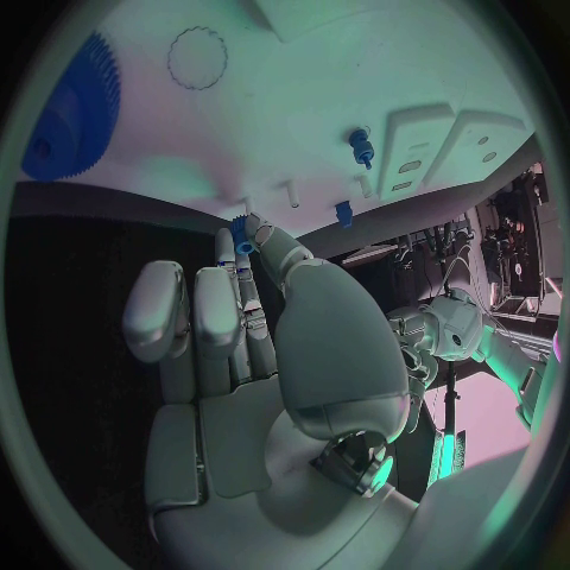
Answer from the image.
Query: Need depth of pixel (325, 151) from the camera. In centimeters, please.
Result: Estimated at 9.8 cm.
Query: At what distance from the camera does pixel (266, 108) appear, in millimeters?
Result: Roughly 61 mm.
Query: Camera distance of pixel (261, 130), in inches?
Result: I'd say 2.9 in.
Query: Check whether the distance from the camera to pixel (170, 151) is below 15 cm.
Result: yes
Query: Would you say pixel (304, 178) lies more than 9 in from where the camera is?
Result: no
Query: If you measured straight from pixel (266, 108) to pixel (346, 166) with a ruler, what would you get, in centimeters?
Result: That's roughly 8.5 cm.
